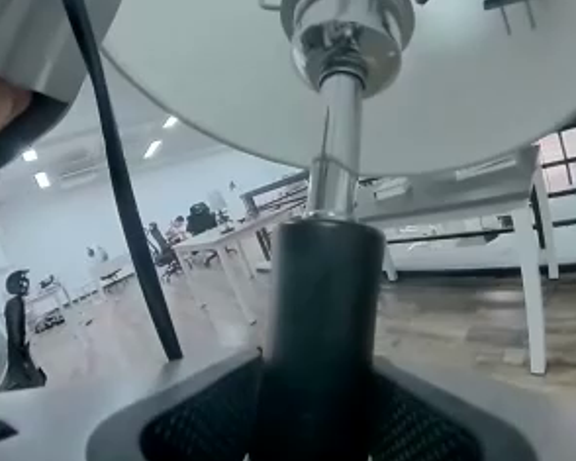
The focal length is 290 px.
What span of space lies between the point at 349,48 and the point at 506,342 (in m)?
1.615

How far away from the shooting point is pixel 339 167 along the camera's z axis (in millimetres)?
92

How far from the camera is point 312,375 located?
0.270ft

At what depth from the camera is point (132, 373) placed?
242.2cm

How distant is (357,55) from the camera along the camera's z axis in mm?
96

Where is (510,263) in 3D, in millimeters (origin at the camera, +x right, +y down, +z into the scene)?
(1425, 248, 1609)

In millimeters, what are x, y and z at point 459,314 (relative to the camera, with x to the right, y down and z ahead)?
(989, 515, 1547)

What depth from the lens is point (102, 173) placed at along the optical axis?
230.56 inches

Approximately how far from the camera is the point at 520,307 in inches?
51.73

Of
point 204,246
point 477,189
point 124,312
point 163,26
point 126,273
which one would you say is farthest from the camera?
point 126,273

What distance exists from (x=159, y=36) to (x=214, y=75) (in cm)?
3.6

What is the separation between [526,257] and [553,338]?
24.42 inches

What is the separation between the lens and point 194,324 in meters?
2.961

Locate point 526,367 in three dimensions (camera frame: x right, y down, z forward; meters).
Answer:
(0.996, 0.621, 0.990)

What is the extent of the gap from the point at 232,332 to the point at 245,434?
260.2 cm

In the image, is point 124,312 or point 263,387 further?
point 124,312

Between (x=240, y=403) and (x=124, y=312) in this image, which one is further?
(x=124, y=312)

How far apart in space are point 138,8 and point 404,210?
108.8cm

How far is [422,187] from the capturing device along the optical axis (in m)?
1.302

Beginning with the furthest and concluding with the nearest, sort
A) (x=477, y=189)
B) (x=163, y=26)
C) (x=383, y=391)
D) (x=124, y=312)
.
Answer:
1. (x=124, y=312)
2. (x=477, y=189)
3. (x=163, y=26)
4. (x=383, y=391)

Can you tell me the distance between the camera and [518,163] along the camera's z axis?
988mm

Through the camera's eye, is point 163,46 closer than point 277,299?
No

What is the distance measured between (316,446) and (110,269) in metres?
6.685
